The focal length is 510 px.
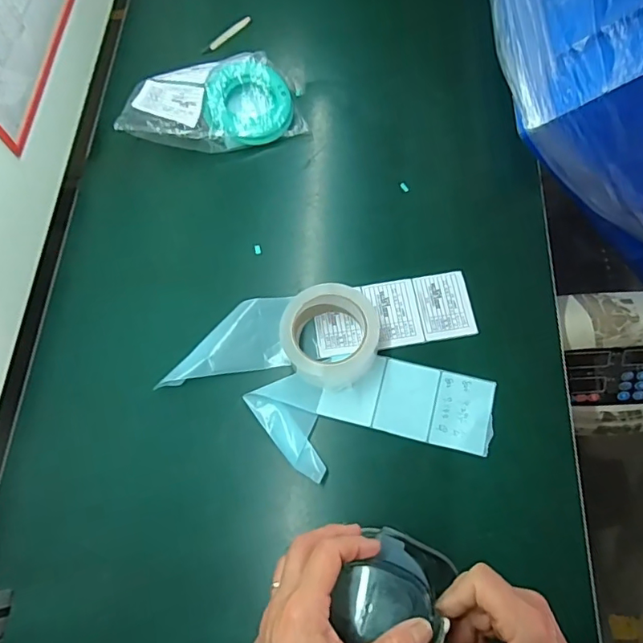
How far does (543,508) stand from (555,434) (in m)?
0.077

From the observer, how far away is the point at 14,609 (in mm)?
498

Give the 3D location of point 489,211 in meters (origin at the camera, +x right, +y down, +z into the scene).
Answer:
(0.213, -0.139, 0.627)

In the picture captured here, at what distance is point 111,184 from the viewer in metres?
0.674

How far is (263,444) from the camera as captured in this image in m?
0.534

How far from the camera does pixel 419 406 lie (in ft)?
1.784

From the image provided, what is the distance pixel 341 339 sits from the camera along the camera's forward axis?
0.579m

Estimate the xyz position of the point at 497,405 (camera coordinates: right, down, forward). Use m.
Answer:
(0.192, 0.092, 0.536)

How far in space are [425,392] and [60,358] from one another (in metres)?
0.409

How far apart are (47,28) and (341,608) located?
26.73 inches

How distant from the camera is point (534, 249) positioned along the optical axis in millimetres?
599

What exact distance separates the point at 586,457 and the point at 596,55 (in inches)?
38.23

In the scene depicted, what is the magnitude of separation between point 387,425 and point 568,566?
220 millimetres

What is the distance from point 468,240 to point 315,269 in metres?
0.191

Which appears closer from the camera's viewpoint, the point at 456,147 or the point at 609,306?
the point at 609,306

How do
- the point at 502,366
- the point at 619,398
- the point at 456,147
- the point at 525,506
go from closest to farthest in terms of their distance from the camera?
the point at 525,506, the point at 502,366, the point at 619,398, the point at 456,147

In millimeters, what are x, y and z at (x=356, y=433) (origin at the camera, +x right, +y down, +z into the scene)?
(39, 119, 536)

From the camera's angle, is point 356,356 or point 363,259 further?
point 363,259

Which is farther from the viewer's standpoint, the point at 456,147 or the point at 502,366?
the point at 456,147

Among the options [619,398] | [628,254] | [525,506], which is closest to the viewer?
[525,506]

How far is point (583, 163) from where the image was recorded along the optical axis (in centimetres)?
59.4

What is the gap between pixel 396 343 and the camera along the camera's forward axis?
572 mm

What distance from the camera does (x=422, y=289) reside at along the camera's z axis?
1.948ft
